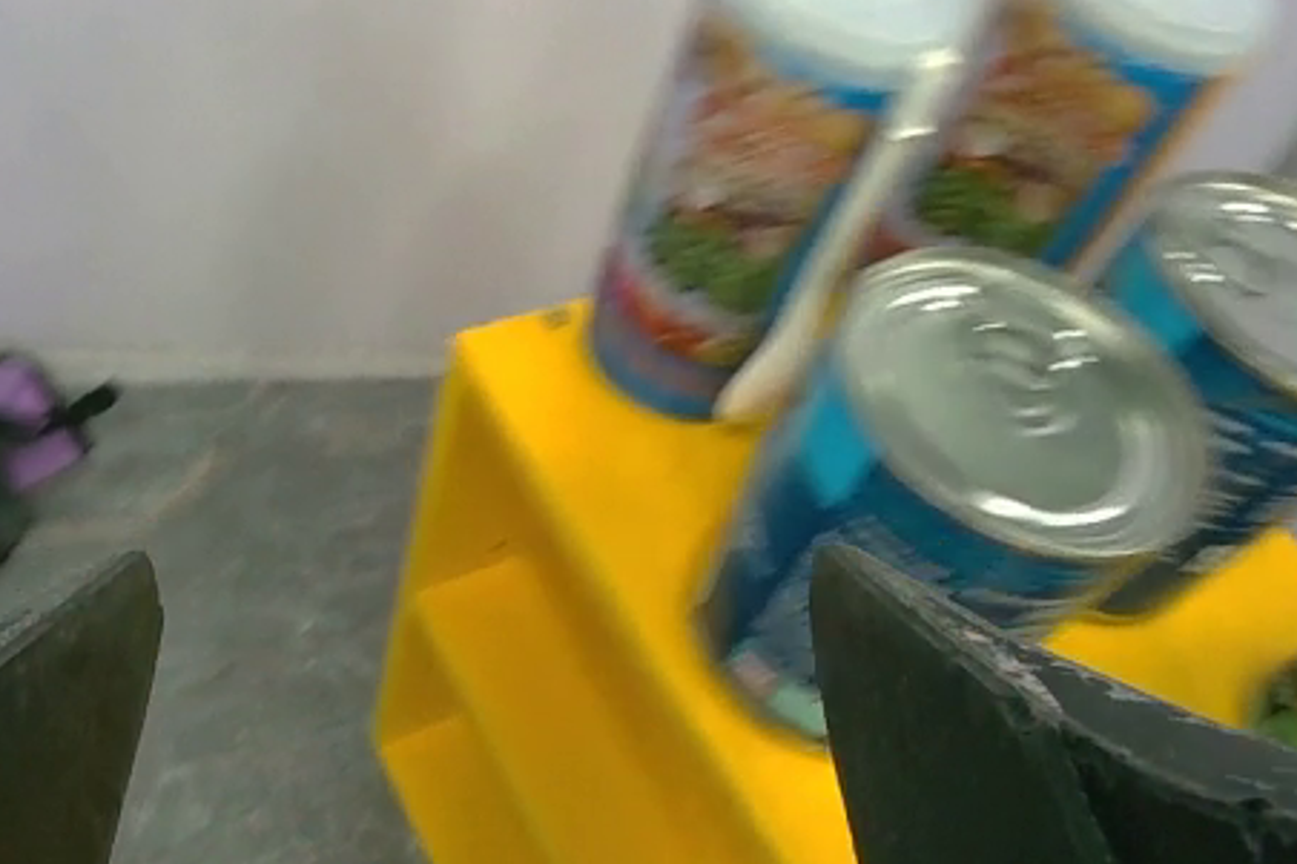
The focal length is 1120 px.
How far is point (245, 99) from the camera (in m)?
0.62
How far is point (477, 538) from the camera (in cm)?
47.7
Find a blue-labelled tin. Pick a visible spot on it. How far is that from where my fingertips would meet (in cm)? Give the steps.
Where the fingertips would meet: pixel (478, 573), depth: about 14.9 cm
Blue-labelled tin: pixel (1266, 288), depth: about 29.0 cm
Ahead = object depth - fingertip depth = 29.0 - 14.9 = 14.1 cm
Right of the fingertips: about 20.4 cm
Down from the fingertips: about -5.6 cm
Distance = sqrt(ahead^2 + right^2 + down^2) = sqrt(14.1^2 + 20.4^2 + (-5.6)^2) = 25.4 cm
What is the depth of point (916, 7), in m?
0.27
